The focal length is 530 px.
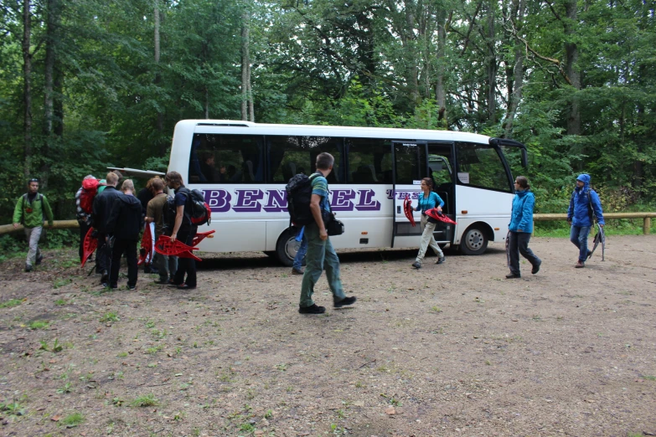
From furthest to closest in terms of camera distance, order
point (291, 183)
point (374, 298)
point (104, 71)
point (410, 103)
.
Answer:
1. point (410, 103)
2. point (104, 71)
3. point (374, 298)
4. point (291, 183)

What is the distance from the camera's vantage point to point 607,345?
521 centimetres

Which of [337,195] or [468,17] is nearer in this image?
[337,195]

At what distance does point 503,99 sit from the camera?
2975cm

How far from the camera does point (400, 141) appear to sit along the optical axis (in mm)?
11031

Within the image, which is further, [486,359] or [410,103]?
[410,103]

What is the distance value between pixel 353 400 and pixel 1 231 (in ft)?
32.0

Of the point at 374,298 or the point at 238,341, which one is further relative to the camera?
the point at 374,298

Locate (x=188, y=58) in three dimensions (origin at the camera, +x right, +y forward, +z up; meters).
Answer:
(-4.46, 16.95, 5.14)

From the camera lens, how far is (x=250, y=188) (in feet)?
32.6

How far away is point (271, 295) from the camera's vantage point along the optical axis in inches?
300

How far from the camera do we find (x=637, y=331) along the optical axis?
5707 mm

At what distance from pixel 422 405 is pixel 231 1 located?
1571 centimetres

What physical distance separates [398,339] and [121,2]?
13.6 meters

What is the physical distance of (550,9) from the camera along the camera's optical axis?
24.5 meters

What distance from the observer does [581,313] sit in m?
6.54

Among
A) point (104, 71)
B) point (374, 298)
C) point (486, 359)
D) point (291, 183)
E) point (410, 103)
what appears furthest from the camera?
point (410, 103)

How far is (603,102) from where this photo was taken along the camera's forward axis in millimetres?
22312

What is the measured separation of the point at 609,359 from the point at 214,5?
15.4m

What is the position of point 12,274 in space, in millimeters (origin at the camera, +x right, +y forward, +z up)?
(-5829, 9758, -1028)

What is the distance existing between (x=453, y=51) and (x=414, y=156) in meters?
14.3

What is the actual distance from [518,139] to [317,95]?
966cm

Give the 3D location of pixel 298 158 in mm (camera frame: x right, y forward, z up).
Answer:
(-571, 10289, 1166)
